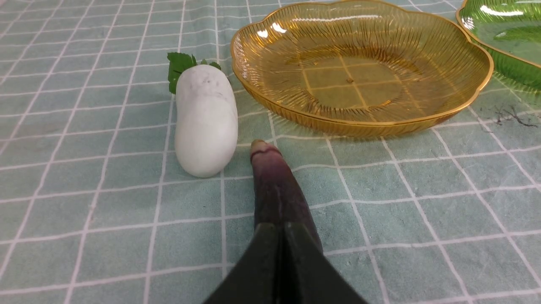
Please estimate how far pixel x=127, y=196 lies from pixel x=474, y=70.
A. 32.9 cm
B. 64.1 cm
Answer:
A
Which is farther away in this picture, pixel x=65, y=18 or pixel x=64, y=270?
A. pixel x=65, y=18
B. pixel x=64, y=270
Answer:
A
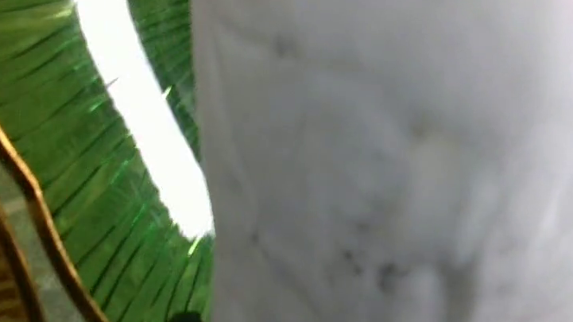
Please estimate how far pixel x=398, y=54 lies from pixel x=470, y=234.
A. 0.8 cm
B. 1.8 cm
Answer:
B
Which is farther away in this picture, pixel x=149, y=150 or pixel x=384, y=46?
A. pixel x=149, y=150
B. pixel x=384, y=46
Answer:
A
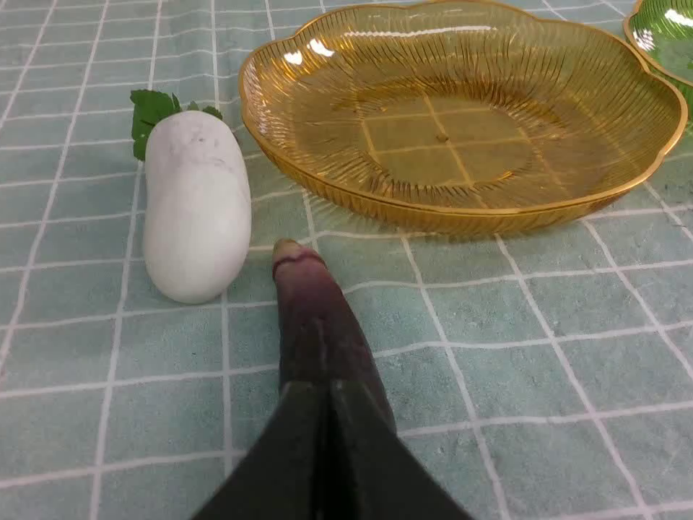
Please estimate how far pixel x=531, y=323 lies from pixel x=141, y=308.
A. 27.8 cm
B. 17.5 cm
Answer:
B
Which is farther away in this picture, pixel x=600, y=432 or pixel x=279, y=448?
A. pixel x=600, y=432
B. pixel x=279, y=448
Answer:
A
